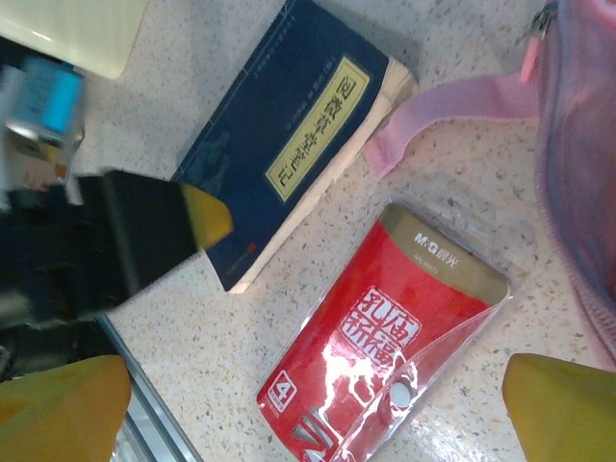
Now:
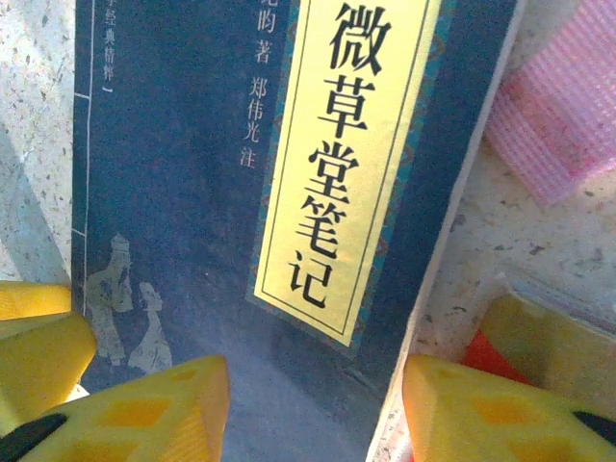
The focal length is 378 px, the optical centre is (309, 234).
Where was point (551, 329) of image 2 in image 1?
[387, 208]
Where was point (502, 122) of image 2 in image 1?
[384, 138]
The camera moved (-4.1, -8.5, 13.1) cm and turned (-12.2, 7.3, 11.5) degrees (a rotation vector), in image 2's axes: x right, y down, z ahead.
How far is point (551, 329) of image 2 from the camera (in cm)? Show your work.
Match in image 1: (387, 208)
Lens distortion: small
Corrected for the turn = (387, 208) rotated by (12.2, -7.3, -11.5) degrees = (325, 115)
Parallax in x = 325 - 551 = -226 px
Pixels from centre = 325 - 309 = 16 px
Depth = (focal length · move right - pixels from centre · move ahead) / parallax = (378 · (-4.1) - 16 · 13.1) / (-226) = (-1549.8 - 209.6) / (-226) = -1759.4 / (-226) = 7.8 cm
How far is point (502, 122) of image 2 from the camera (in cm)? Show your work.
Match in image 1: (384, 138)
Lens distortion: small
Corrected for the turn = (384, 138) rotated by (12.2, -7.3, -11.5) degrees = (309, 39)
Parallax in x = 309 - 502 = -193 px
Pixels from centre = 309 - 309 = 0 px
Depth = (focal length · move right - pixels from centre · move ahead) / parallax = (378 · (-4.1) - 0 · 13.1) / (-193) = (-1549.8 - 0) / (-193) = -1549.8 / (-193) = 8.0 cm
